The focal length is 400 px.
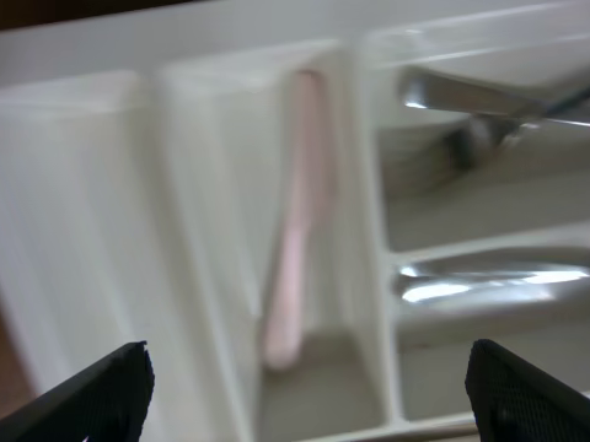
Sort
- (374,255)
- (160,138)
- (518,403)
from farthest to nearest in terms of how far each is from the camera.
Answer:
(160,138) > (374,255) > (518,403)

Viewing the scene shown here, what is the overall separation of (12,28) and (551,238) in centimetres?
31.2

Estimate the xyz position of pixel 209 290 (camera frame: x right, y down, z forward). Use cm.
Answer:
(-5.0, 4.1, 23.9)

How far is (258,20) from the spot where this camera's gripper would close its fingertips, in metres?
0.129

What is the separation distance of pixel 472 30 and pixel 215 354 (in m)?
0.228

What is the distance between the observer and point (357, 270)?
0.756 ft

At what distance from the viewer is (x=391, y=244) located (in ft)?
0.637

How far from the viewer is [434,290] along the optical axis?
9.50 inches

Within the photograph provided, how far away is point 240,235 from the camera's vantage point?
0.229m

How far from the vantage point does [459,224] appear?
203mm

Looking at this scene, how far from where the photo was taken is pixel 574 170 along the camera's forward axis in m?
0.217

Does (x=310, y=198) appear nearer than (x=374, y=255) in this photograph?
No

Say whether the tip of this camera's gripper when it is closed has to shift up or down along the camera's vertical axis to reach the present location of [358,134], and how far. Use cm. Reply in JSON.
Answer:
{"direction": "up", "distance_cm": 7.2}

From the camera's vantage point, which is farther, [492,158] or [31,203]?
[492,158]

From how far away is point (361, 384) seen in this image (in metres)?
0.237

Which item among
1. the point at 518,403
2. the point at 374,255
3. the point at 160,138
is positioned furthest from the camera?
the point at 160,138

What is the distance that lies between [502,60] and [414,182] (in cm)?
7.7

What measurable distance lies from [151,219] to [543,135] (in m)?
0.222

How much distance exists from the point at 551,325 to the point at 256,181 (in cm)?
20.9

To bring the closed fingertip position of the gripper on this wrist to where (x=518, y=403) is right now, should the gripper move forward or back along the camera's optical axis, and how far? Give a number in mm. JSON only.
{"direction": "back", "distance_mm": 23}

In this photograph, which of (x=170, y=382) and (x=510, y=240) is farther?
(x=170, y=382)

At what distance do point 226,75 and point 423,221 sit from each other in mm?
123

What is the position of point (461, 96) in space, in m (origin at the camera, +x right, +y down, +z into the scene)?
(0.088, -0.066, 0.207)

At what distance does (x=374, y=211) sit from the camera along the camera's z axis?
0.182 m

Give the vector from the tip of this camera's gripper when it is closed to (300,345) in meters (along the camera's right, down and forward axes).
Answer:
(0.000, 0.044, 0.155)

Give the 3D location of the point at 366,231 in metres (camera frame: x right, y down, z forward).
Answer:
(0.034, 0.005, 0.190)

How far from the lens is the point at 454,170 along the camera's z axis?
0.217 metres
